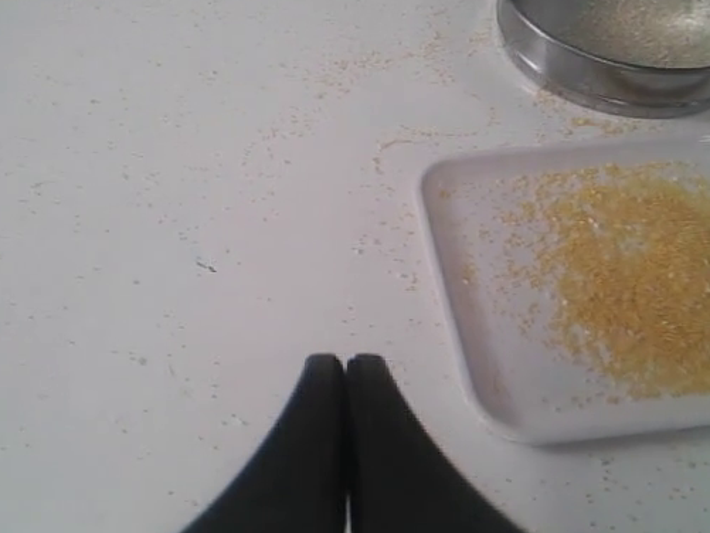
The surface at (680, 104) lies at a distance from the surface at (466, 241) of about 18.7 cm.
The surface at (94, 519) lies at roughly 34.2 cm from the camera.
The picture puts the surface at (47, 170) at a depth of 47.2 cm.
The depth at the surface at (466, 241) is 43.1 cm.
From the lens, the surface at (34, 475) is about 35.4 cm away.
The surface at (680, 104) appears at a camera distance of 48.0 cm.
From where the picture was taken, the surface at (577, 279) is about 41.3 cm away.
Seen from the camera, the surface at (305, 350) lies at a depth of 39.2 cm.
